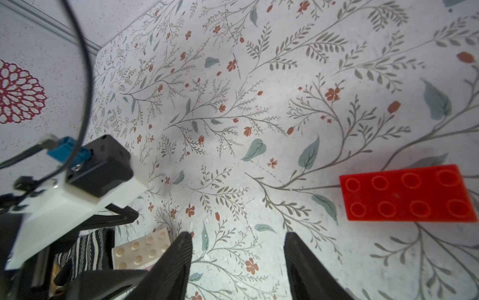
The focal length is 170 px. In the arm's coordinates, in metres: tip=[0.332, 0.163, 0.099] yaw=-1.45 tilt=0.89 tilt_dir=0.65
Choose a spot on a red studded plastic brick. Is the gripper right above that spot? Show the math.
Red studded plastic brick: at (419, 194)
Spot straight below the gripper: (284, 223)
Gap right in the picture ≈ 0.095 m
Gap up in the picture ≈ 0.026 m
Picture right, in the arm's axes = (cos(yaw), sin(yaw)) = (cos(-1.45), sin(-1.45)) = (0.121, -0.993)
Picture up, in the arm's axes = (-sin(yaw), cos(yaw)) = (0.993, 0.121)
Move = gap right * picture right + gap up * picture up = 0.095 * (0.121, -0.993) + 0.026 * (0.993, 0.121) = (0.037, -0.091) m
Target = tip + move = (0.332, 0.163) + (0.037, -0.091) = (0.369, 0.072) m
Distance to move = sqrt(0.037^2 + (-0.091)^2) = 0.098 m
Lined up (within 0.02 m)? 0.098 >= 0.02, so no
